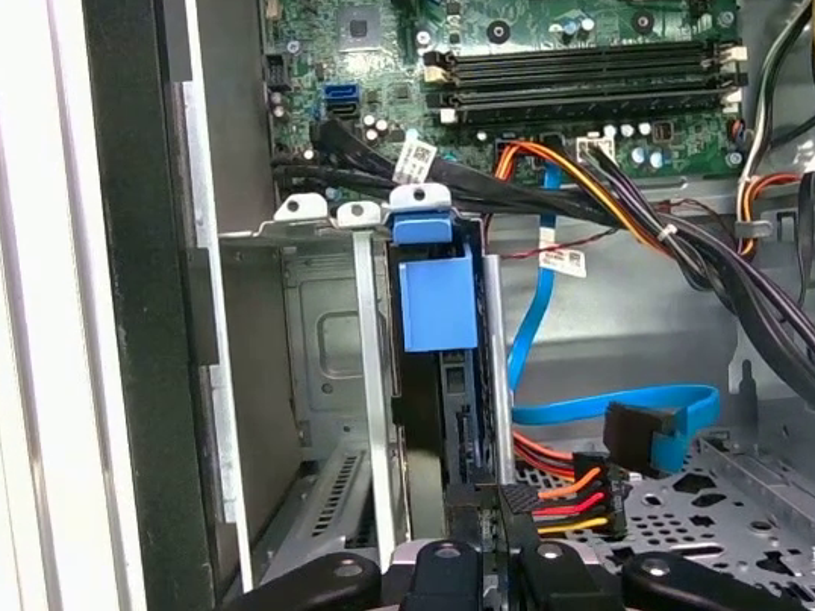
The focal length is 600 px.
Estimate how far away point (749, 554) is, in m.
0.222
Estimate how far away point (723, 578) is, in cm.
10.3
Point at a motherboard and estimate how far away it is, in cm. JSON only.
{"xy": [461, 31], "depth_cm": 30.9}
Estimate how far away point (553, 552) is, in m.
0.116
